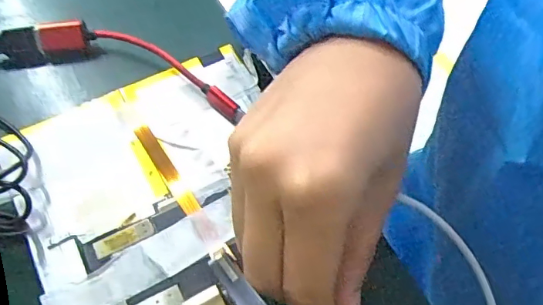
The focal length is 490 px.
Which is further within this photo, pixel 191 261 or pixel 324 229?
pixel 191 261

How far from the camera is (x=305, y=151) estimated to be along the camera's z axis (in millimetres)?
152

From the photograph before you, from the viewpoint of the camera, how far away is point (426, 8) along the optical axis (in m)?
0.181

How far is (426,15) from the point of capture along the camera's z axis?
7.13 inches

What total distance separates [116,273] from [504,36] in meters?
0.194

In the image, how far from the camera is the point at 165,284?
20.4cm

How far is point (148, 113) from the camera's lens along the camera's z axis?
246 mm

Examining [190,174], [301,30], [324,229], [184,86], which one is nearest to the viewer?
[324,229]

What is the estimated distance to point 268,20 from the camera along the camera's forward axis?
0.648 ft

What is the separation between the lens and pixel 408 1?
180 mm

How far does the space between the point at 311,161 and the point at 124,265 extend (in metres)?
0.104

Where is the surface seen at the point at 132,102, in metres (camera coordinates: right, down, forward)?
(-0.071, -0.025, 0.248)

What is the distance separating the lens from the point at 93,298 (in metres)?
0.202

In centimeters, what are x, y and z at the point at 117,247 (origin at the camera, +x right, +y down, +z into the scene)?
(-6.7, 4.1, 21.1)

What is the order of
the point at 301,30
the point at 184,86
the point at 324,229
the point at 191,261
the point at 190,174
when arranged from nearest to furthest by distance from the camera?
1. the point at 324,229
2. the point at 301,30
3. the point at 191,261
4. the point at 190,174
5. the point at 184,86

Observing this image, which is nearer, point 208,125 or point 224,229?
point 224,229

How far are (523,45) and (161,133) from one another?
166 mm

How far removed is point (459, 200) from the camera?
225 mm

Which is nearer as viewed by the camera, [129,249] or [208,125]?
[129,249]

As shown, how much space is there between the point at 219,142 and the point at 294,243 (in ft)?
0.310

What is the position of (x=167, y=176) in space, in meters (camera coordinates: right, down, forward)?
(-0.048, 0.011, 0.228)

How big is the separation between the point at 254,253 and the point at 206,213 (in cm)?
5.9

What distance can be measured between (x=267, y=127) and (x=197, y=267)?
0.255 feet
